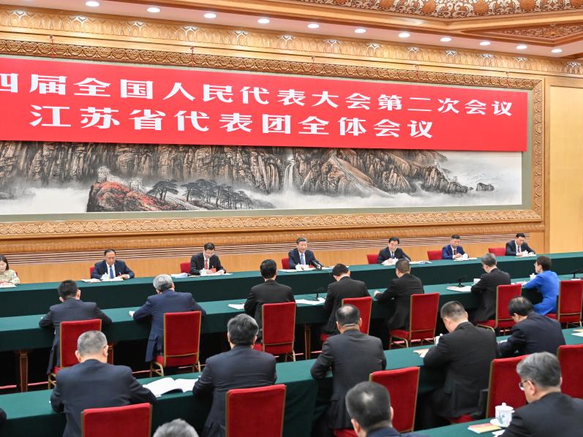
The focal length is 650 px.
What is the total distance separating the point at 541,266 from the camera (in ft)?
23.8

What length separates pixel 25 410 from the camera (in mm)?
3568

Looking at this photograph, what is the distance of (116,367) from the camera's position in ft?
11.5

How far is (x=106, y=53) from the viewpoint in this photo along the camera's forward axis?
9.95 metres

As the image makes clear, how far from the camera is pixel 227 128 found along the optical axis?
10765 millimetres

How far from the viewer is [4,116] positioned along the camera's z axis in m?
9.39

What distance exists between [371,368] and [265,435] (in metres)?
0.84

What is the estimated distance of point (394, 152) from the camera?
40.1 feet

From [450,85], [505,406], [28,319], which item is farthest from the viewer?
[450,85]

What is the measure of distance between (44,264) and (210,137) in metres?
3.20

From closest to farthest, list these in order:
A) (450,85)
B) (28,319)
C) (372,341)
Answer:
(372,341)
(28,319)
(450,85)

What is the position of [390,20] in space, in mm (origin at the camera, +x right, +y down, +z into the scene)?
(1639, -3258, 10696)

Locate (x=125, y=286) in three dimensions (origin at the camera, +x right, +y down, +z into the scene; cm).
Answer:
(-194, 80, 764)

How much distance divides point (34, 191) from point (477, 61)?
337 inches

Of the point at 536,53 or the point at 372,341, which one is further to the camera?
the point at 536,53

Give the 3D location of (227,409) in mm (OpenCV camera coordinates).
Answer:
(-342, 1017, 3470)

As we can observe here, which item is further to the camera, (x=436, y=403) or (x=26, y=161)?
(x=26, y=161)

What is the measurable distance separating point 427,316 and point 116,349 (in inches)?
125

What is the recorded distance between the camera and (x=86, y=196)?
995 centimetres

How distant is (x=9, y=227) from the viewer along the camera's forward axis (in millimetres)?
9489

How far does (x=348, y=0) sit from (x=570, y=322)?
5.87 metres

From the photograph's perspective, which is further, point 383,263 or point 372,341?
point 383,263

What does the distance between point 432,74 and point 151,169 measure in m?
5.69
